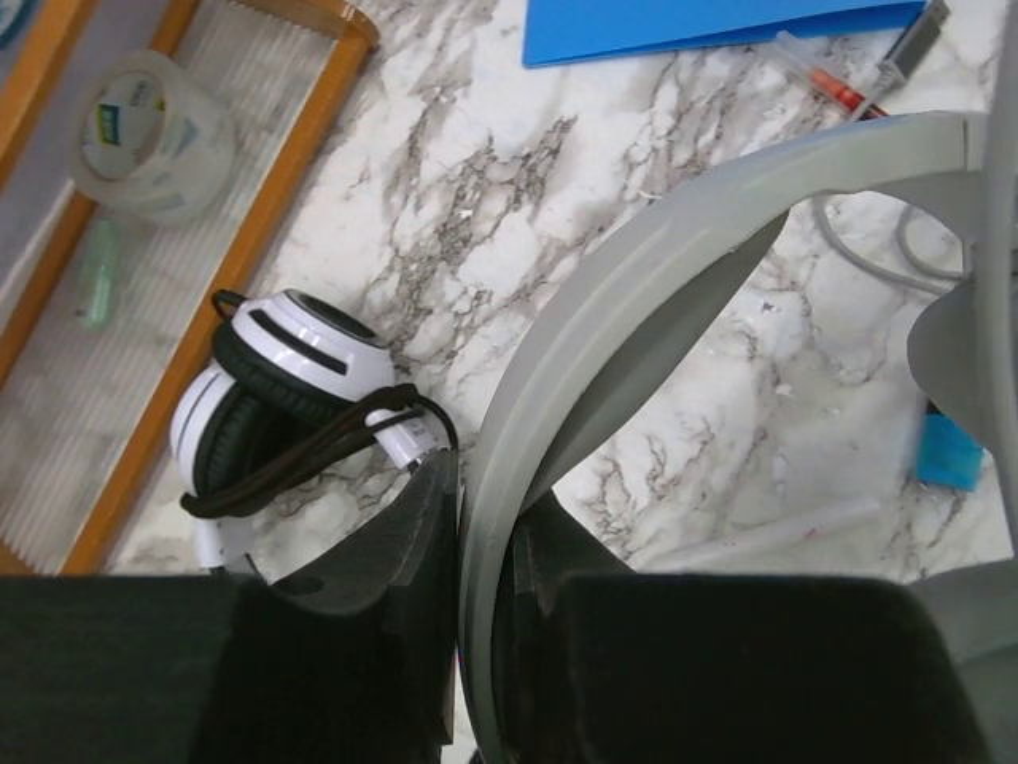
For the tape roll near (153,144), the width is 11.3 cm.
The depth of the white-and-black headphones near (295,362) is 32.0 cm.
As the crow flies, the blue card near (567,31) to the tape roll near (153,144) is 28.8 cm.
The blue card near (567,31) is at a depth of 39.8 cm.
